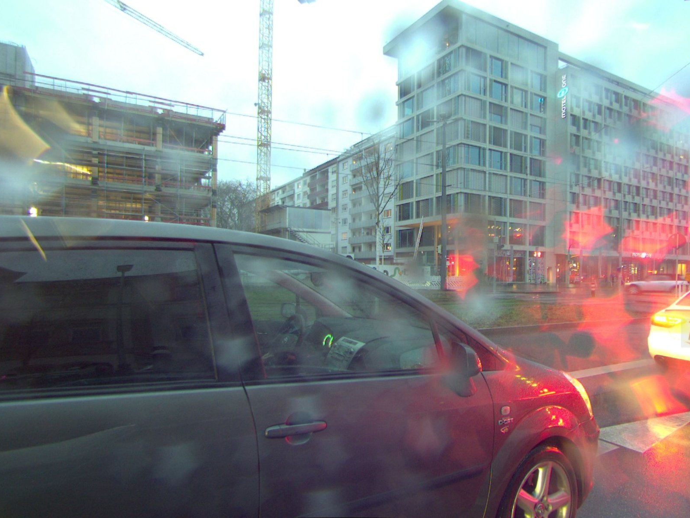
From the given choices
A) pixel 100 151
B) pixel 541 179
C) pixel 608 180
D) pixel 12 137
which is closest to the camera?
pixel 12 137

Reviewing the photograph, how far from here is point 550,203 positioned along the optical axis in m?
64.3

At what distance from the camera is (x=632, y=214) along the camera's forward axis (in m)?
72.0

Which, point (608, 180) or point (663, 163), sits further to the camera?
point (663, 163)

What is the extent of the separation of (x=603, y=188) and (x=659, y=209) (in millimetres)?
17927

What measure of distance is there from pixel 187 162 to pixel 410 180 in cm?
3271

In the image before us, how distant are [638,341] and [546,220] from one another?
211ft

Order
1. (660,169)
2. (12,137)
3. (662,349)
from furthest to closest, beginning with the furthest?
(660,169) > (12,137) > (662,349)

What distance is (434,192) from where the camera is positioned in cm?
5905

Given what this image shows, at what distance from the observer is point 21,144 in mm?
36522

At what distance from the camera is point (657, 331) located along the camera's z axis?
18.5 feet

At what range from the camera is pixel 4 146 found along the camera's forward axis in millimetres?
35818

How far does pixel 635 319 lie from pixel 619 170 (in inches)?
3079

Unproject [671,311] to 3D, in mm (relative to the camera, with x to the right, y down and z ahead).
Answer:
(4252, 654, 5522)

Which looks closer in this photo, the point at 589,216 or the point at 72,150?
the point at 72,150

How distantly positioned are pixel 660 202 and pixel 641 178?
7590 mm

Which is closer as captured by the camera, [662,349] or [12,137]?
[662,349]

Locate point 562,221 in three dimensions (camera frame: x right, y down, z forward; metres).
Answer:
(32.41, -5.30, 63.23)

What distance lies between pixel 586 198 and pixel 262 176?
50.7m

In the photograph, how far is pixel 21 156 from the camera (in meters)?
36.5

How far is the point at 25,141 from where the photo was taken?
3825 cm

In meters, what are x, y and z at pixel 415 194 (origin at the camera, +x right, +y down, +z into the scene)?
(10.40, -9.02, 62.58)

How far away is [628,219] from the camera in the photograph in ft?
236
